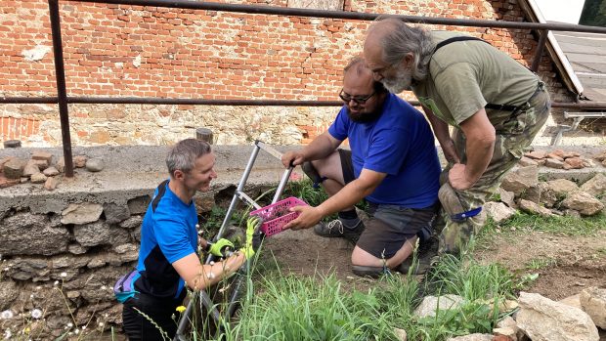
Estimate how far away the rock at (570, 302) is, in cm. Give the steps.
Edge pixels: (559, 300), (581, 307)
Actual size ≈ 11.7 cm
Apparent size = sqrt((581 - 559)^2 + (307 - 300)^2) = 23 px
Focal length ≈ 520 px
Depth = focal length * actual size / apparent size = 520 * 11.7 / 23 = 264.5 cm
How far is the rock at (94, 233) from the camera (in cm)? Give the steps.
Edge pixels: (73, 238), (110, 230)
Actual size ≈ 26.0 cm
Apparent size = sqrt((110 - 73)^2 + (238 - 230)^2) = 38 px
Depth = focal length * actual size / apparent size = 520 * 26.0 / 38 = 355.8 cm
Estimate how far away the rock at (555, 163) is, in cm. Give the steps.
Edge pixels: (545, 161), (563, 164)
Actual size ≈ 16.5 cm
Apparent size = sqrt((563 - 545)^2 + (164 - 161)^2) = 18 px
Depth = focal length * actual size / apparent size = 520 * 16.5 / 18 = 476.7 cm
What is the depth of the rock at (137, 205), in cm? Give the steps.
Edge pixels: (127, 202), (149, 202)
Actual size ≈ 15.5 cm
Apparent size = 149 - 127 = 22 px
Depth = focal length * actual size / apparent size = 520 * 15.5 / 22 = 366.4 cm
